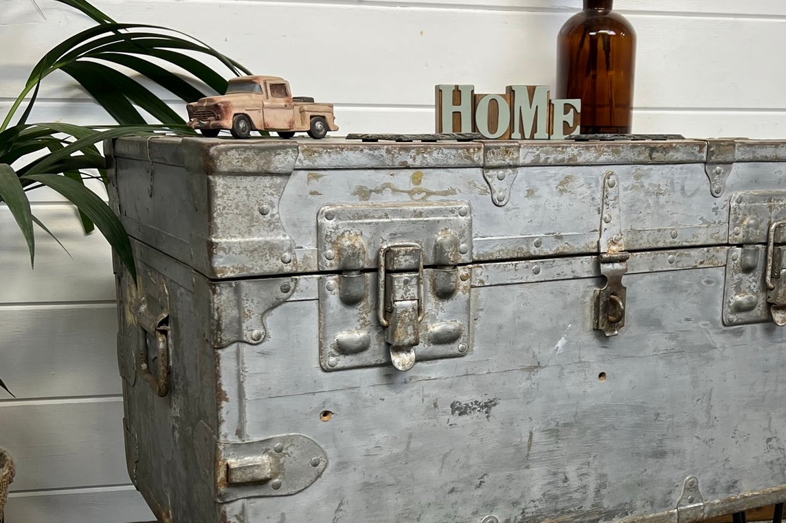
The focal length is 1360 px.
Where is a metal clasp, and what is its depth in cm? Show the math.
Location: (611, 262)
Endpoints: (609, 334), (611, 170)
Size in pixels = √((611 − 609)² + (334 − 170)²) = 164 px
Physical size ≈ 15.7 cm
Distance from the camera = focal length × physical size / size in pixels = 1360 × 15.7 / 164 = 130.2 cm
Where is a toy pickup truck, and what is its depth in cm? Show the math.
Location: (260, 110)
Endpoints: (186, 108), (333, 114)
Size in pixels = √((333 − 186)² + (114 − 108)²) = 147 px
Physical size ≈ 13.6 cm
Distance from the camera = focal length × physical size / size in pixels = 1360 × 13.6 / 147 = 125.8 cm
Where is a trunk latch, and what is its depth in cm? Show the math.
Location: (394, 283)
Endpoints: (361, 366), (427, 203)
Size in pixels = √((427 − 361)² + (366 − 203)²) = 176 px
Physical size ≈ 15.5 cm
Distance from the camera = focal length × physical size / size in pixels = 1360 × 15.5 / 176 = 119.8 cm
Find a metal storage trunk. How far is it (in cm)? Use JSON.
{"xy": [482, 349], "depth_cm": 125.8}
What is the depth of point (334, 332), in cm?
118.0
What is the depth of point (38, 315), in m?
1.737
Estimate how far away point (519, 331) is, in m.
1.274
